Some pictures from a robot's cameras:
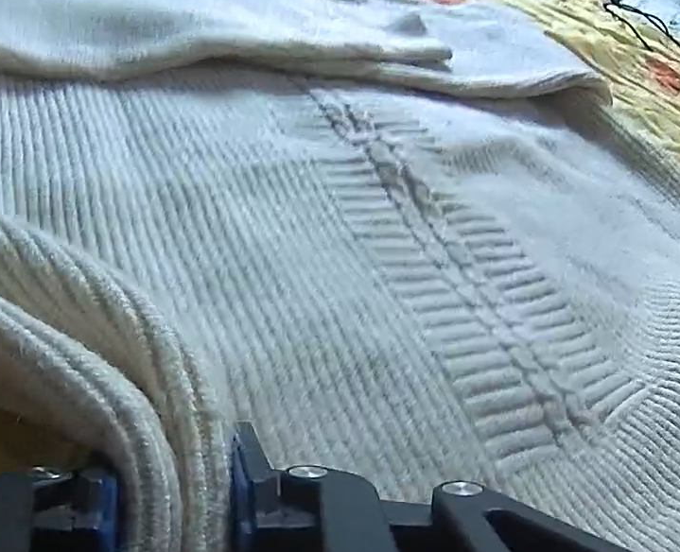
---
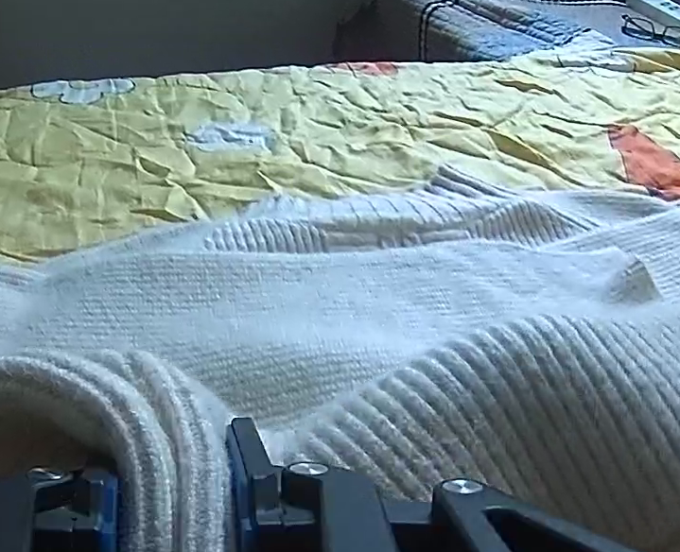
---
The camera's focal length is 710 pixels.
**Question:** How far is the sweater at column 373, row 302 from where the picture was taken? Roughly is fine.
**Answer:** About 35 cm.

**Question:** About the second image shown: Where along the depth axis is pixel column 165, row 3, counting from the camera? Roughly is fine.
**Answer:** About 140 cm.

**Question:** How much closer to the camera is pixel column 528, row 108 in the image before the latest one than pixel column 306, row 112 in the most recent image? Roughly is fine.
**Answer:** 13 cm.

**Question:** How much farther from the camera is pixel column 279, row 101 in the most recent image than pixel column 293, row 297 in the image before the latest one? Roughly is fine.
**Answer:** 40 cm.

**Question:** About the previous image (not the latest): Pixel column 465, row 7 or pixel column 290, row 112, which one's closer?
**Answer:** Pixel column 290, row 112.

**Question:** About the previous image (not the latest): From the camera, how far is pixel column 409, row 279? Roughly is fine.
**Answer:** About 28 cm.

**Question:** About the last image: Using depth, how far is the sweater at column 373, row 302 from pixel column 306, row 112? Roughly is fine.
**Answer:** About 32 cm.

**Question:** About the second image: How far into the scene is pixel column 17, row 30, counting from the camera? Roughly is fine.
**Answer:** About 133 cm.

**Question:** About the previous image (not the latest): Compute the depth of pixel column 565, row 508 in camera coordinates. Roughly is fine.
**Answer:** About 21 cm.

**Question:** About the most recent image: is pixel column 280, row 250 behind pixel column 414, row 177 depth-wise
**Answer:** No.

